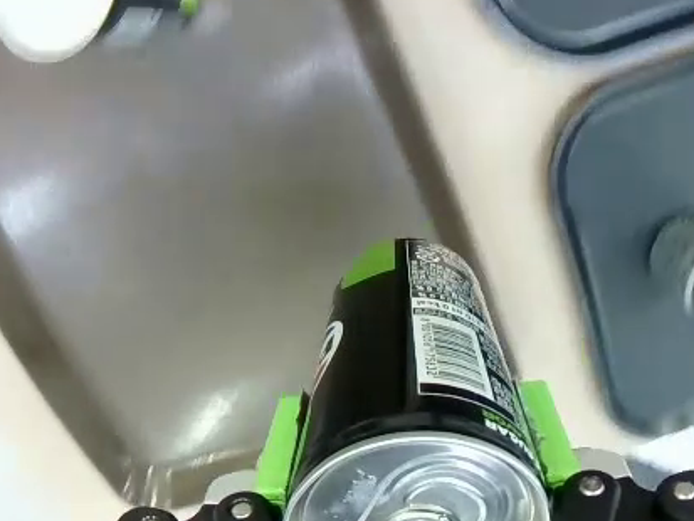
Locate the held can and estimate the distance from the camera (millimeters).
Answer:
[409, 365], 129 millimeters

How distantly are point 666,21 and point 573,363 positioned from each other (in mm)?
223

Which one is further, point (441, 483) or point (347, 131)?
point (347, 131)

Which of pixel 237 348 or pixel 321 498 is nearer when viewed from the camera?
pixel 321 498

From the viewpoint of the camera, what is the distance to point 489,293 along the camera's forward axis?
35.9 cm

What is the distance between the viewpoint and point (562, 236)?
341 millimetres

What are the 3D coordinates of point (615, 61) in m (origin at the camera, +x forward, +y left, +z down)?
(0.304, -0.149, -0.110)

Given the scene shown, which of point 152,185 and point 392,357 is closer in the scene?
point 392,357

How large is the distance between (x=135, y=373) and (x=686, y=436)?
582 mm

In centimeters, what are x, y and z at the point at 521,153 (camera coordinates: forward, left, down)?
(32.5, -9.7, -5.9)

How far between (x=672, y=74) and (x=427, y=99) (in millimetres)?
147

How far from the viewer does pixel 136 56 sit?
30.0 cm

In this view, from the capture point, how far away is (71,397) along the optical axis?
0.373m

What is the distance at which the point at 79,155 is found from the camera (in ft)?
1.052

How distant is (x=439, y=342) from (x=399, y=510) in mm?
42

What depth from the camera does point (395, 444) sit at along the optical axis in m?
0.107

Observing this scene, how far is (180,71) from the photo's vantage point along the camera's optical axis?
0.304 meters

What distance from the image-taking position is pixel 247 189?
1.080 feet
